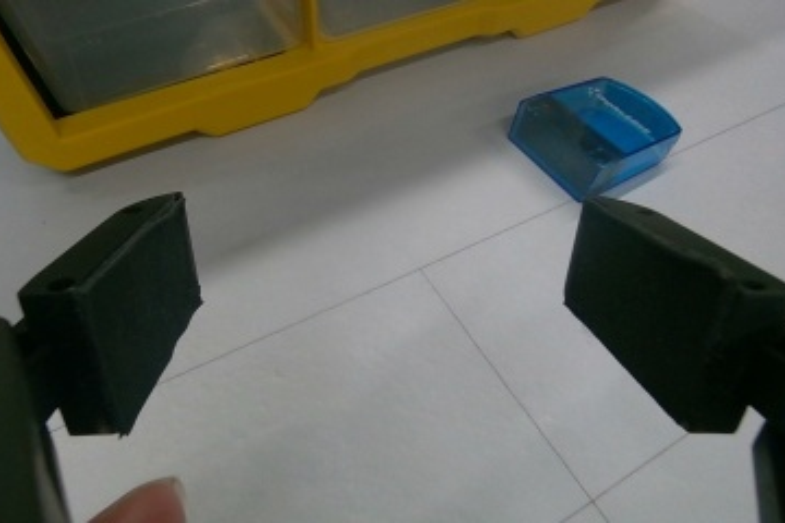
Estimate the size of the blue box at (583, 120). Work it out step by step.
Real size ≈ 5.2 cm
Edges: (554, 90), (637, 174)
Size in pixels = √((637 − 554)² + (174 − 90)²) = 118 px
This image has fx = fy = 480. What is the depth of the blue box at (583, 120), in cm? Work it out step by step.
Distance = focal length × real size / size in pixels = 480 × 5.2 / 118 = 21.2 cm
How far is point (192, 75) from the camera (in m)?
0.214
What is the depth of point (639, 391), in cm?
15.7
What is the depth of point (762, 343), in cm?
6.7
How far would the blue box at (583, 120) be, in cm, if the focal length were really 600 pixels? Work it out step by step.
Distance = focal length × real size / size in pixels = 600 × 5.2 / 118 = 26.4 cm
